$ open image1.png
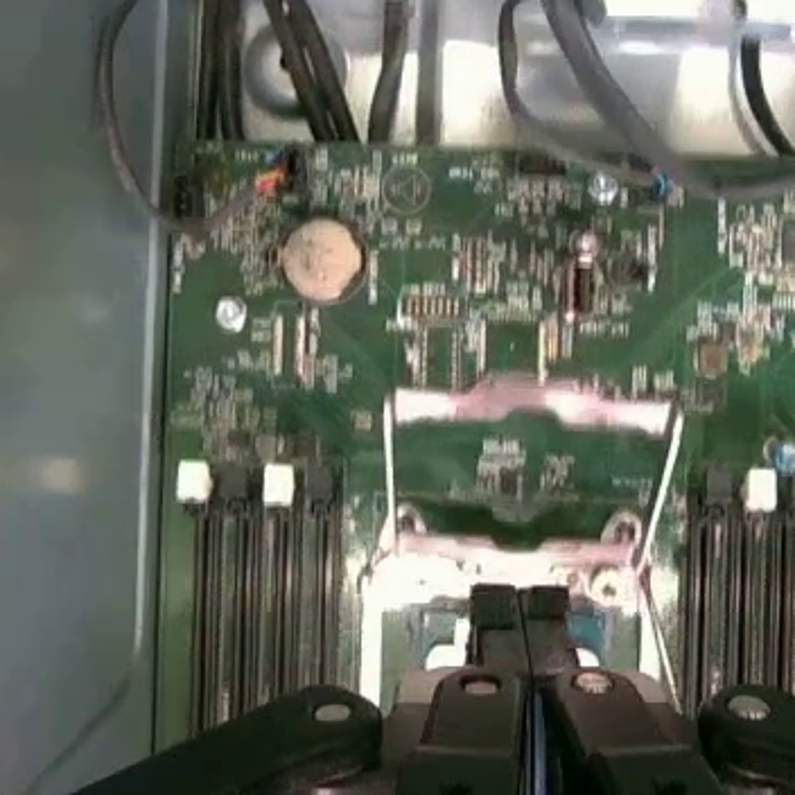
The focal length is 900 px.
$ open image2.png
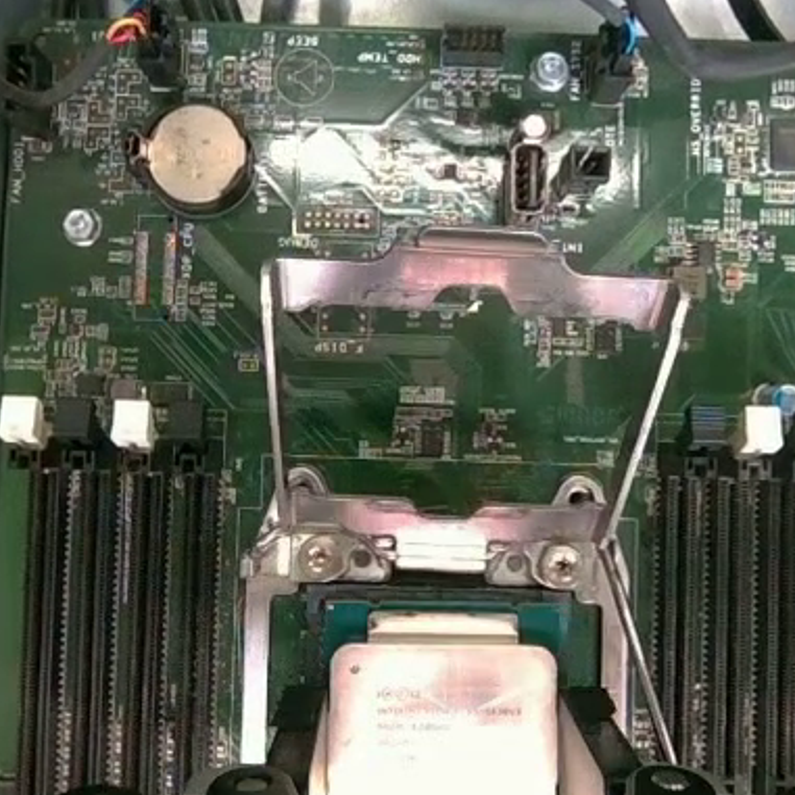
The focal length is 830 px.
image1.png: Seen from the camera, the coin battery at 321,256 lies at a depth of 224 millimetres.
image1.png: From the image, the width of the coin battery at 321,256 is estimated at 21 millimetres.
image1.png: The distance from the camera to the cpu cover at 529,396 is 226 millimetres.
